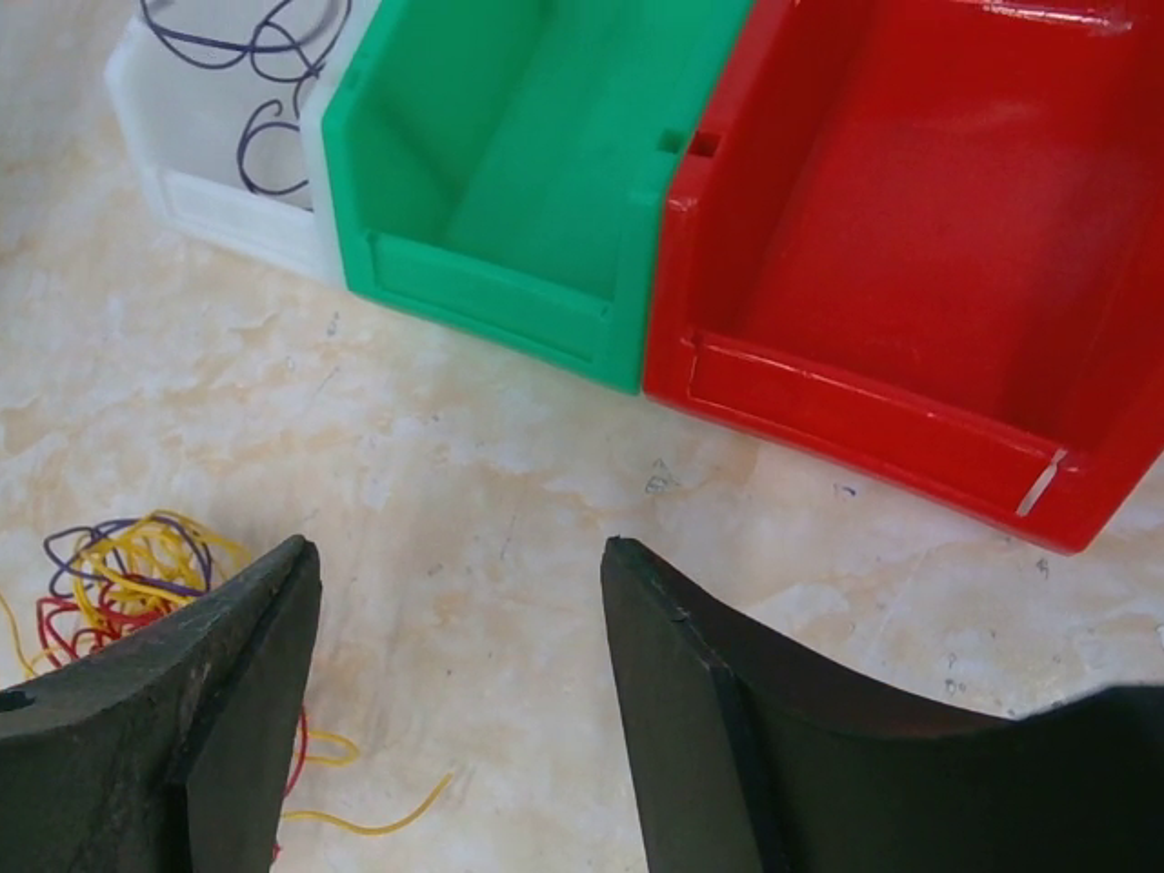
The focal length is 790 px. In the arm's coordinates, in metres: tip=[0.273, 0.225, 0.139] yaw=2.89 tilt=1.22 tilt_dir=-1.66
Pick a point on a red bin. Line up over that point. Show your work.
Red bin: at (952, 310)
Where the gripper would land: (623, 614)
Gap right in the picture ≈ 0.109 m
Gap up in the picture ≈ 0.087 m
Picture right, in the arm's axes = (cos(yaw), sin(yaw)) = (cos(2.89), sin(2.89)) = (-0.969, 0.249)
Picture up, in the arm's axes = (-sin(yaw), cos(yaw)) = (-0.249, -0.969)
Move = gap right × picture right + gap up × picture up = 0.109 × (-0.969, 0.249) + 0.087 × (-0.249, -0.969) = (-0.127, -0.057) m
New position = tip + move = (0.273, 0.225) + (-0.127, -0.057) = (0.146, 0.168) m
Distance to move = √((-0.127)² + (-0.057)²) = 0.139 m
Lined up before the move (within 0.02 m)? 0.139 ≥ 0.02, so no
